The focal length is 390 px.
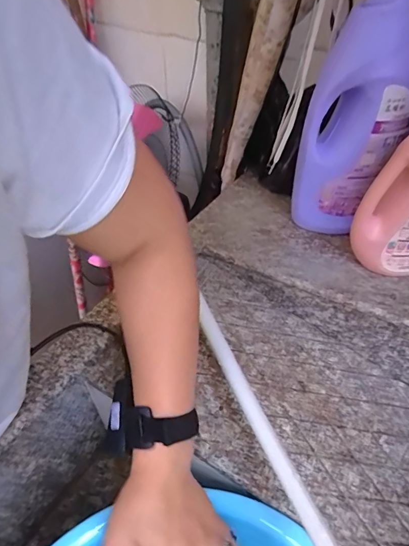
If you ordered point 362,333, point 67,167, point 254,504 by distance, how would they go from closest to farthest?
point 67,167
point 254,504
point 362,333

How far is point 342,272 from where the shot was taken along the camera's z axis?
0.536 m

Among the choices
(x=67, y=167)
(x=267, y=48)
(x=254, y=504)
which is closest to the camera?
(x=67, y=167)

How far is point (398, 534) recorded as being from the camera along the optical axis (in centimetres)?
37.5

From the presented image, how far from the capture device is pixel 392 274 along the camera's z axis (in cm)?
51.8

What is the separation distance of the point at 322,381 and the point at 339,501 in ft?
0.486

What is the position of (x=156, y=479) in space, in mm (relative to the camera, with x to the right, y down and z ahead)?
(-39, 170, 301)

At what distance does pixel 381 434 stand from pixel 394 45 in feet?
1.405

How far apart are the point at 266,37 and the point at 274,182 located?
0.625 ft

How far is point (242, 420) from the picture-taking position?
43.2 cm

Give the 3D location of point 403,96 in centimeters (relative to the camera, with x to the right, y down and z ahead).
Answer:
(22.6, -19.2, 47.7)

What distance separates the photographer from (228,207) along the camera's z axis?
0.665 m

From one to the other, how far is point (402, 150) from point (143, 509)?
443 mm

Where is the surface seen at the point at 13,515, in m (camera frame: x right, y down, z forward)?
(-0.223, 0.284, 0.429)

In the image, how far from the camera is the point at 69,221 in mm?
249

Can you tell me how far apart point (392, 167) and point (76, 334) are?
0.404 m

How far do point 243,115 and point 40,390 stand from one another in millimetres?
517

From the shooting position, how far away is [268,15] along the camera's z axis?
1.938ft

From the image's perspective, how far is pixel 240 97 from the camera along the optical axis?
66.7 cm

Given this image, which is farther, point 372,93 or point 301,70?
point 301,70

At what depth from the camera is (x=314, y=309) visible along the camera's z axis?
535 mm

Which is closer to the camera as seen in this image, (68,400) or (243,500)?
(243,500)

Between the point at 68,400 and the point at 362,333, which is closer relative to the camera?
the point at 68,400
